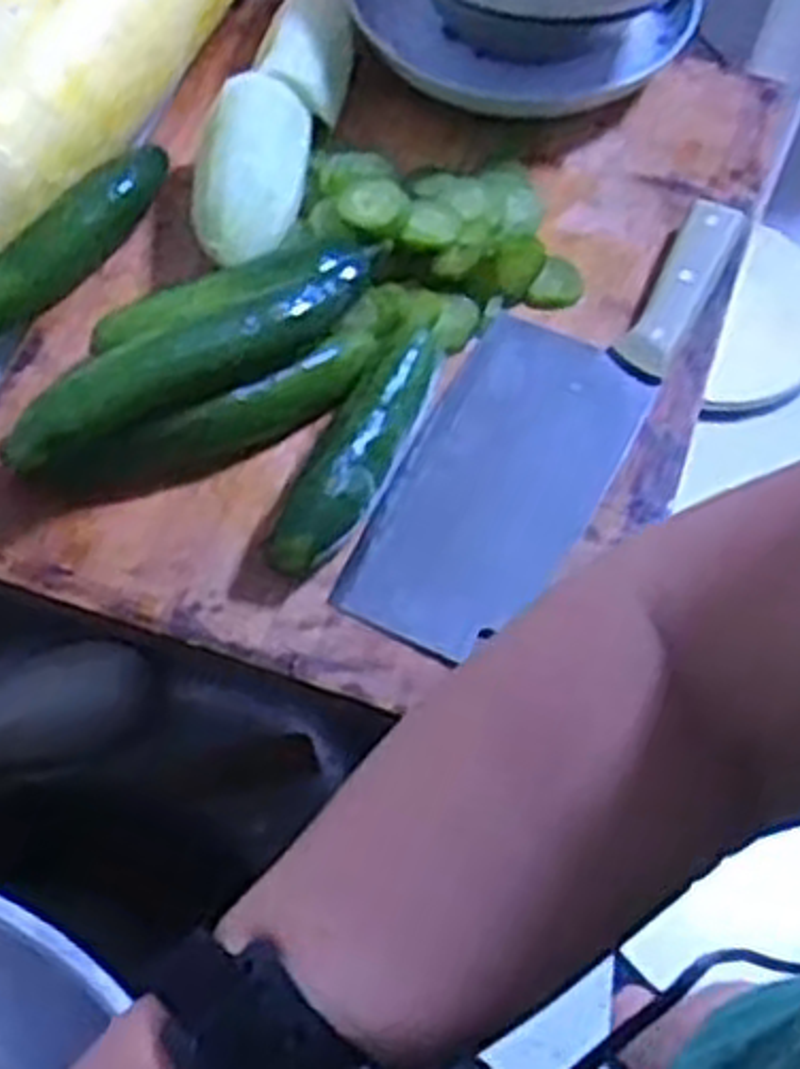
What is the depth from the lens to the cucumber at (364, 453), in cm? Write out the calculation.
Opposite edges: (432, 331), (281, 575)
Physical size across the line of sight ≈ 13.1 cm
Size in pixels = √((432 − 281)² + (575 − 331)²) = 287 px
Focal length ≈ 1410 px
Distance from the camera = focal length × physical size / size in pixels = 1410 × 13.1 / 287 = 64.4 cm
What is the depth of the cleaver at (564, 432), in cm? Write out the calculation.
Opposite edges: (701, 200), (446, 664)
Physical size across the line of sight ≈ 24.9 cm
Size in pixels = √((701 − 446)² + (664 − 200)²) = 529 px
Distance from the camera = focal length × physical size / size in pixels = 1410 × 24.9 / 529 = 66.4 cm
